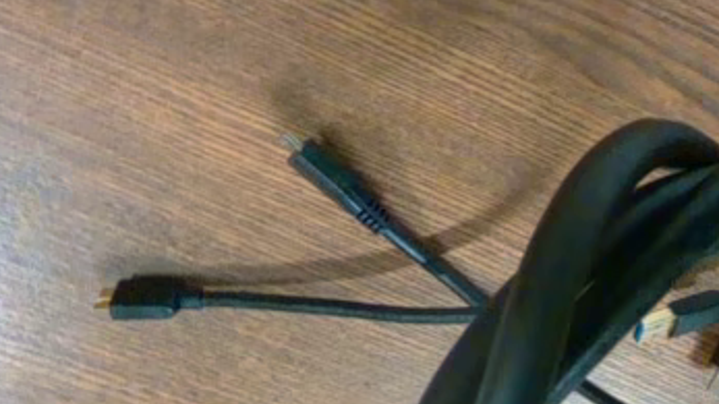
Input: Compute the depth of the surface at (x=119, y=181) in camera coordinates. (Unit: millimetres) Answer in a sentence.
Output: Along the camera's viewing axis, the surface at (x=119, y=181) is 242 mm out.
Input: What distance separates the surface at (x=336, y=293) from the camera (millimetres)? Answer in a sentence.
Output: The surface at (x=336, y=293) appears at a camera distance of 242 mm.
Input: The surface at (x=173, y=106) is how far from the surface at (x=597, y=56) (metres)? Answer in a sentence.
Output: The direct distance between the surface at (x=597, y=56) and the surface at (x=173, y=106) works out to 0.15 m.
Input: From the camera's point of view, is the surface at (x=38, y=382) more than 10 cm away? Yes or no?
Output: yes
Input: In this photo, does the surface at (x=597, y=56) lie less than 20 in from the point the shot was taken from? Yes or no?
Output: yes
